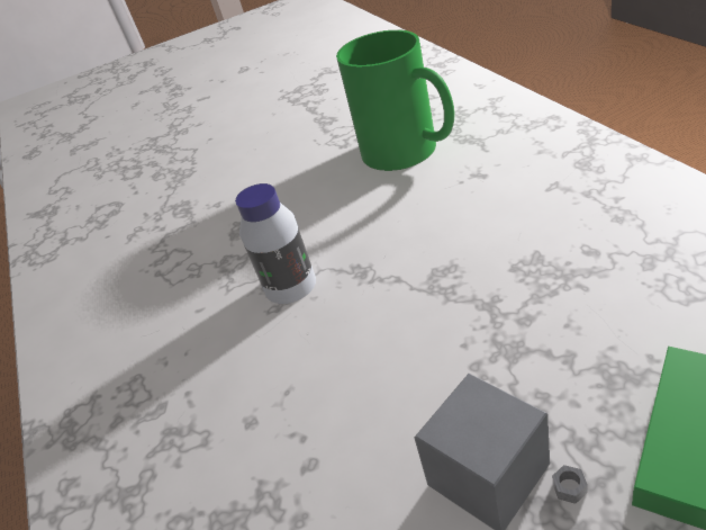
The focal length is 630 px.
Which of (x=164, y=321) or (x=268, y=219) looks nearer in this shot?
(x=268, y=219)

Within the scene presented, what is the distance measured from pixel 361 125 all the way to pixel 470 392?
330mm

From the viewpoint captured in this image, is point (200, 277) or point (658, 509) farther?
point (200, 277)

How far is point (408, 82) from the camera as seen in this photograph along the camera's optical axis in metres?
0.56

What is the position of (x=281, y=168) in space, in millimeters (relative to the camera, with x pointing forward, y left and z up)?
(668, 75, 102)

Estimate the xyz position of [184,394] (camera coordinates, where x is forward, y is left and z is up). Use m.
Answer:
(0.458, 0.119, -0.091)

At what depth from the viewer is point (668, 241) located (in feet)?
1.51

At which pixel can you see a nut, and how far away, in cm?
[569,475], 34.2 cm

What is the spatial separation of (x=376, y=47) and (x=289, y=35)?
39.7 cm

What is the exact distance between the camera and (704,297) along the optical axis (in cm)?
41.5

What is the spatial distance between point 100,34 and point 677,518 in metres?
1.51

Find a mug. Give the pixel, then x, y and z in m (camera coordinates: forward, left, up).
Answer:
[392, 99], at (0.568, -0.036, 0.149)

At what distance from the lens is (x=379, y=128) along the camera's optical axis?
23.18 inches

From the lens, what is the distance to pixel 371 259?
52.3cm

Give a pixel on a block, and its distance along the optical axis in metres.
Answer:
(485, 450), 0.314 metres

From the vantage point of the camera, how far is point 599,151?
566mm

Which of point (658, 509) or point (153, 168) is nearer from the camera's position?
point (658, 509)

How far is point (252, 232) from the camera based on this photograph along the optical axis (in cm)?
46.6

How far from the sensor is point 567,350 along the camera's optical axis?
409mm

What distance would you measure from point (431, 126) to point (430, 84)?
0.15 m
